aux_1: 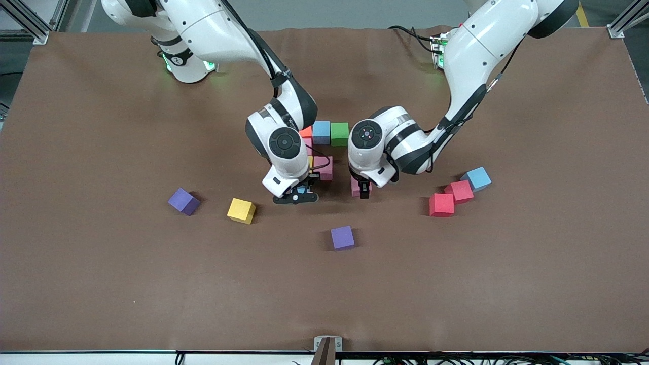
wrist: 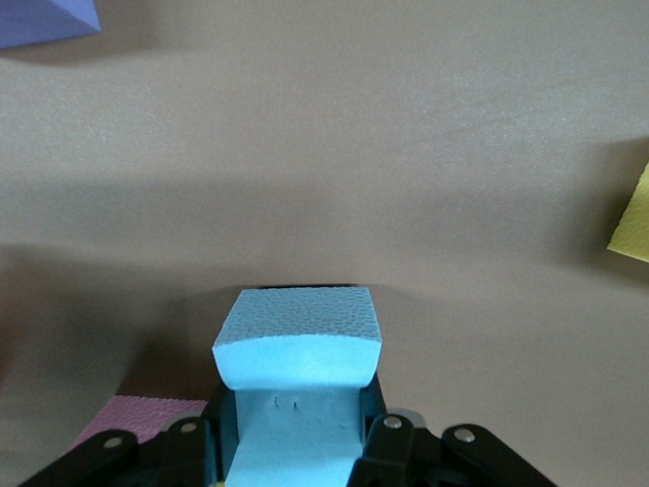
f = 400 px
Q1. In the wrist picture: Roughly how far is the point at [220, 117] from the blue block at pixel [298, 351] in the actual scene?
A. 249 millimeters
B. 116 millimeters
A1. B

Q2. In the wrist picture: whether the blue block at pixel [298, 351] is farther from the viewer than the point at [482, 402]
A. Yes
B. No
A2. B

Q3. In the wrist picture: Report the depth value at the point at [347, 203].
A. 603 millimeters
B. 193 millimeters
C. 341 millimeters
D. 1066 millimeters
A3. B

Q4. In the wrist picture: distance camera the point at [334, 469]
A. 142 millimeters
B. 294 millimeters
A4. A

